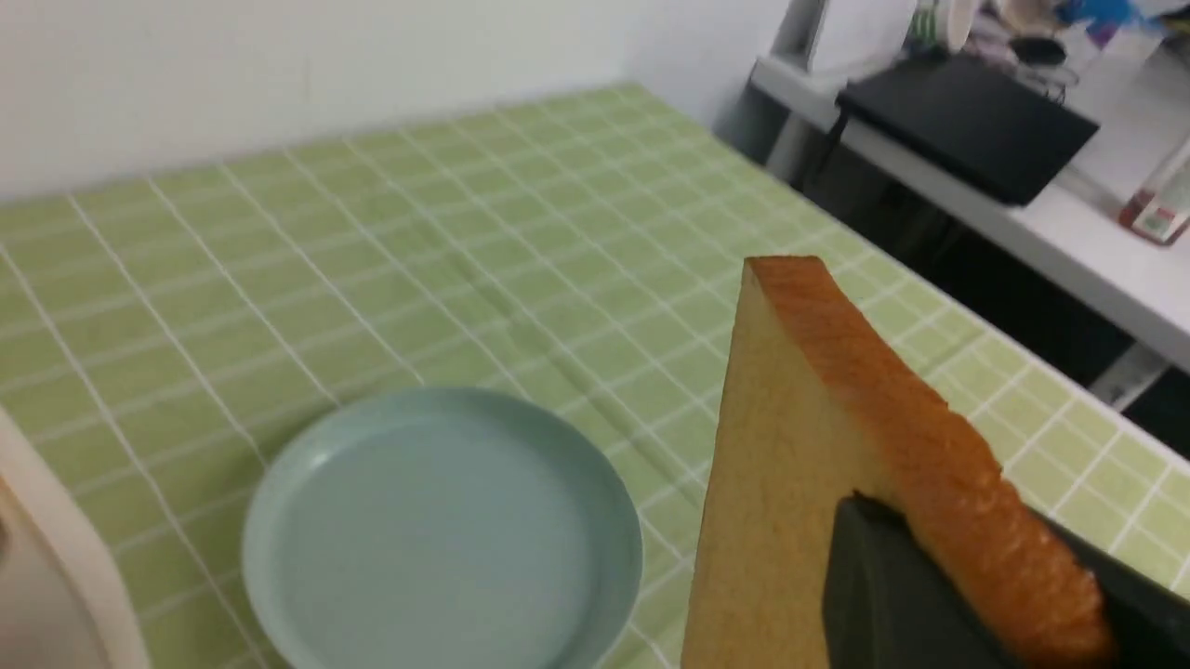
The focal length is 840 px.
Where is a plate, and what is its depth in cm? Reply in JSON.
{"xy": [443, 526], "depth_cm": 43.1}
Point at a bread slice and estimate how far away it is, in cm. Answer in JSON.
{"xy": [837, 426], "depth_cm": 11.2}
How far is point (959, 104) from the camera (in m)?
0.94
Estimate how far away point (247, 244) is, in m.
0.55
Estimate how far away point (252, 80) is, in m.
0.58
